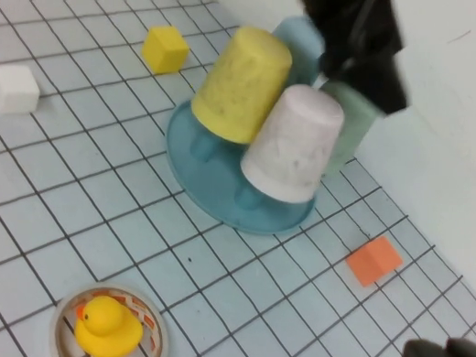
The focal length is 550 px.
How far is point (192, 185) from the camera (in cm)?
56.3
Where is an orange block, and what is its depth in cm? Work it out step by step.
Pixel: (375, 258)
Opposite edges: (354, 273), (393, 248)
Span in the image = √((393 - 354)² + (273 - 248)²) = 46 px
Physical span ≈ 5.0 cm
Distance = focal length · physical span / span in the image = 550 · 5.0 / 46 = 59.8 cm
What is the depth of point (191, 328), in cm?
48.4
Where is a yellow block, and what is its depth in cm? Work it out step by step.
Pixel: (164, 50)
Opposite edges: (142, 50), (189, 50)
Span in the image = 189 - 142 = 47 px
Physical span ≈ 5.4 cm
Distance = focal length · physical span / span in the image = 550 · 5.4 / 47 = 63.2 cm
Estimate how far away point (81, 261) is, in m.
0.47
